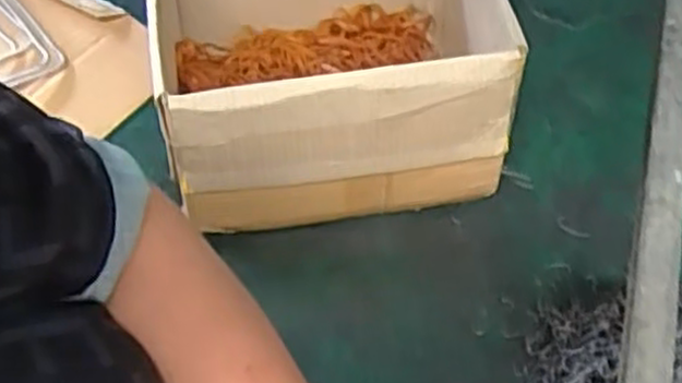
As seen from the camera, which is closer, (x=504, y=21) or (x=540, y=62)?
(x=504, y=21)

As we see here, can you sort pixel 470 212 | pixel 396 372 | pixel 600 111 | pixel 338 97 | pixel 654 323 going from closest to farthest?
pixel 654 323, pixel 338 97, pixel 396 372, pixel 470 212, pixel 600 111

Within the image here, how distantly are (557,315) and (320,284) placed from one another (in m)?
0.227

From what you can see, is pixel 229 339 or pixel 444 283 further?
pixel 444 283

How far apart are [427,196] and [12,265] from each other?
0.557 meters

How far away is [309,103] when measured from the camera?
0.663 metres

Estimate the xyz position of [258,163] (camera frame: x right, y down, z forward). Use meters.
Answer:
(-0.071, -0.025, 0.714)

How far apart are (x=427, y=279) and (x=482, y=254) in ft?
0.196

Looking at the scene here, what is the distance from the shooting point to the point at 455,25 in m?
0.957

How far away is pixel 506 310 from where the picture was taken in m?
0.760

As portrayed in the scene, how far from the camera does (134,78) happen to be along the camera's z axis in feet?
3.230

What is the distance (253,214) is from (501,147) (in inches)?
9.41

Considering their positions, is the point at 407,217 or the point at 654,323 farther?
the point at 407,217

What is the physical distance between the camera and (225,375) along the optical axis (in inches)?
14.09

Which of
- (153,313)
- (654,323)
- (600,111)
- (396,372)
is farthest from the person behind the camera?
(600,111)

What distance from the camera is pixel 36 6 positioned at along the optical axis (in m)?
1.022

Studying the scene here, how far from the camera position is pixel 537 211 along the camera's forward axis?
2.721 ft

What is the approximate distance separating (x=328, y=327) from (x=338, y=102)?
0.227 meters

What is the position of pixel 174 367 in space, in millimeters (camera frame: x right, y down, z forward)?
(-69, 72, 351)

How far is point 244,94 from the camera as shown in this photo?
65.5 centimetres

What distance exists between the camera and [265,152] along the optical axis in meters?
0.703

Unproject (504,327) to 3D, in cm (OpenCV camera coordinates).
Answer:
(14.8, 12.2, 75.0)

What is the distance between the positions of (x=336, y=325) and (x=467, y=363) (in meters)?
0.127
